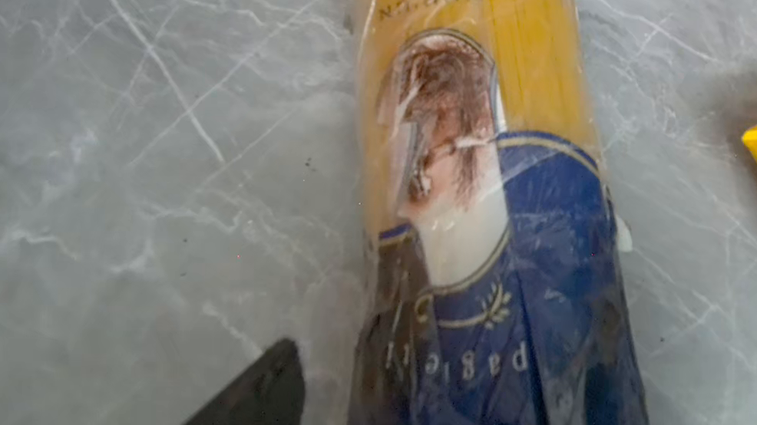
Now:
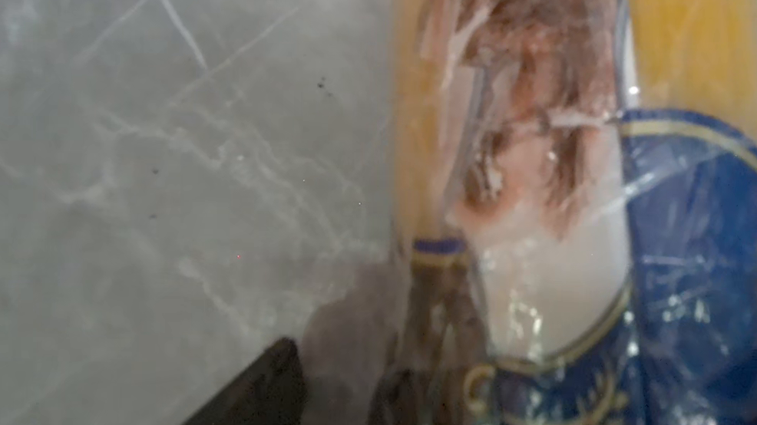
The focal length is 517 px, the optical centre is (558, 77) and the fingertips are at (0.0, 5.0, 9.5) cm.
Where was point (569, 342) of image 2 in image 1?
[475, 270]
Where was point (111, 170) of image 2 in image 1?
[151, 244]
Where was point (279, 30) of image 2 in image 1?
[276, 130]
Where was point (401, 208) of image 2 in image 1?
[370, 218]
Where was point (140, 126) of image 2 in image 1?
[174, 209]
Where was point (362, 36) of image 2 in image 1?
[336, 126]
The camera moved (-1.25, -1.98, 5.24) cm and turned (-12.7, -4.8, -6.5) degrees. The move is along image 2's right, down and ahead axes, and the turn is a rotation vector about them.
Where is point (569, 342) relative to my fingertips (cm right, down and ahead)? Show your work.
In image 1: (475, 270)
Lens distortion: small
With the camera's turn undone = (475, 270) rotated by (12.7, 4.8, 6.5) degrees = (509, 139)
Parallax in y = 139 - 342 = -203 px
Pixels from centre = 139 - 77 = 62 px
Depth = (focal length · move down - pixels from centre · move ahead) / parallax = (517 · (-1.98) - 62 · 5.24) / (-203) = (-1023.66 - 324.88) / (-203) = -1348.54 / (-203) = 6.6 cm
Right of the camera ≈ 0.1 cm
Down from the camera ≈ 3.2 cm
From the fingertips = (right, down, depth) - fingertips = (0.1, 3.2, 6.6) - (0.0, 5.0, 9.5) = (0.1, -1.8, -2.9) cm
Is that point where the fingertips would close? no
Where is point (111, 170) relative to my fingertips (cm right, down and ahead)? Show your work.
In image 1: (151, 244)
Lens distortion: small
With the camera's turn undone = (151, 244) rotated by (12.7, 4.8, 6.5) degrees = (221, 78)
Parallax in x = 221 - 111 = 110 px
Pixels from centre = 221 - 558 = -337 px
Depth = (focal length · move right - pixels from centre · move ahead) / parallax = (517 · (-1.25) - (-337) · 5.24) / 110 = (-646.25 - (-1765.88)) / 110 = 1119.63 / 110 = 10.2 cm
Right of the camera = (x - centre x) · depth / focal length = (111 - 558) · 10.2 / 517 = -8.8 cm
Down from the camera = (y - centre y) · depth / focal length = (170 - 77) · 10.2 / 517 = 1.8 cm
From the fingertips = (right, down, depth) - fingertips = (-8.8, 1.8, 10.2) - (0.0, 5.0, 9.5) = (-8.8, -3.2, 0.7) cm
Is that point where the fingertips would close? no
